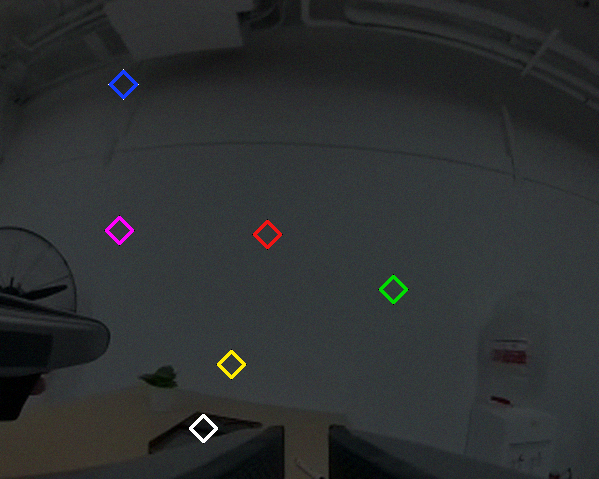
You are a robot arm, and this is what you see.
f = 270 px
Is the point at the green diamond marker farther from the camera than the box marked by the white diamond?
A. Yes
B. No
A
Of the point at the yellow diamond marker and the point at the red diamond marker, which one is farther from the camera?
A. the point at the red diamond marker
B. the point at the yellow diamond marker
A
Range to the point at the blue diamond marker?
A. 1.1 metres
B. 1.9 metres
B
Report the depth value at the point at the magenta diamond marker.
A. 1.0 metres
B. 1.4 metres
B
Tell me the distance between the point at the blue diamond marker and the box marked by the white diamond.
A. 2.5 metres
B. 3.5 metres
A
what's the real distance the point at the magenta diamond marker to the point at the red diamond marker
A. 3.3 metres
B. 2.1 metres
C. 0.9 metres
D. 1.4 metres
C
